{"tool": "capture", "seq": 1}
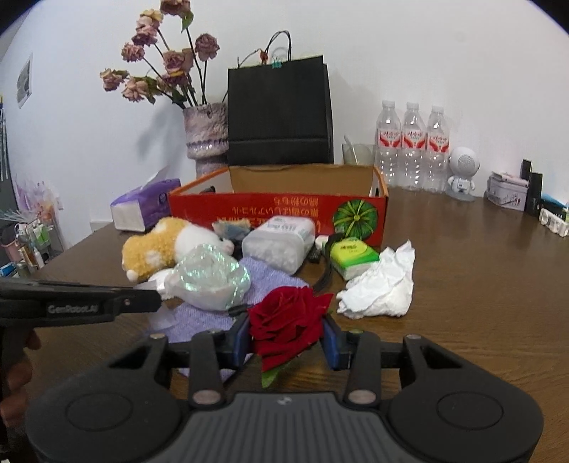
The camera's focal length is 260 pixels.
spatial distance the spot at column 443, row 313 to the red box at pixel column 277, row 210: 25.0 cm
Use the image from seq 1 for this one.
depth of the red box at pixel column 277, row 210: 36.4 cm
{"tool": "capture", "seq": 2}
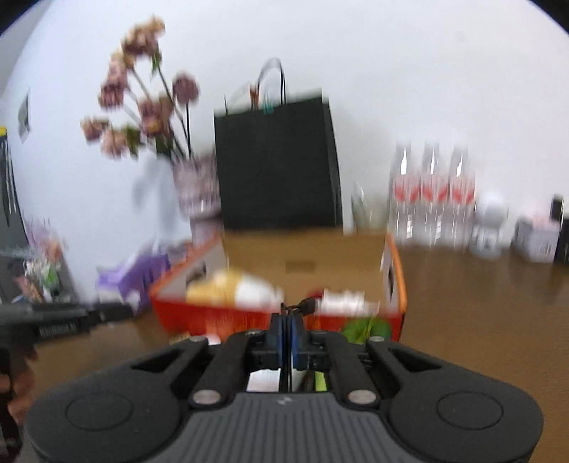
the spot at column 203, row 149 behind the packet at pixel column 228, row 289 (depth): 29.9 cm
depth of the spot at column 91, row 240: 109.3 cm
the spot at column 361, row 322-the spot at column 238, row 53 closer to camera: the spot at column 361, row 322
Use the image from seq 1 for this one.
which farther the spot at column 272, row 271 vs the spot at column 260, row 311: the spot at column 272, row 271
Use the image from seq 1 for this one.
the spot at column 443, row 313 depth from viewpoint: 22.1 cm
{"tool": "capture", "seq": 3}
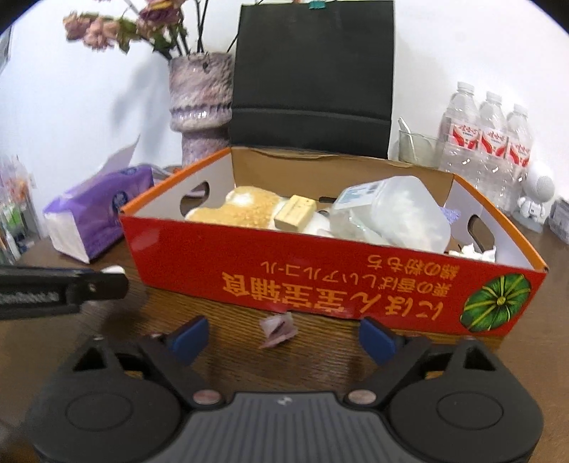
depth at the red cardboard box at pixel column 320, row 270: 16.0 cm
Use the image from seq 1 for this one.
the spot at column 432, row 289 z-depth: 25.5 cm
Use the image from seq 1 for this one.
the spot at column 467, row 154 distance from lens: 50.2 cm
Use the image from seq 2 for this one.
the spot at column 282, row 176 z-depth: 51.9 cm
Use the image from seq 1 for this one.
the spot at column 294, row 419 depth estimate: 4.9 cm
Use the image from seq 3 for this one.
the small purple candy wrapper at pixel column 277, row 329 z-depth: 18.0 cm
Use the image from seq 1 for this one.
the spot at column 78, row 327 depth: 22.7 cm
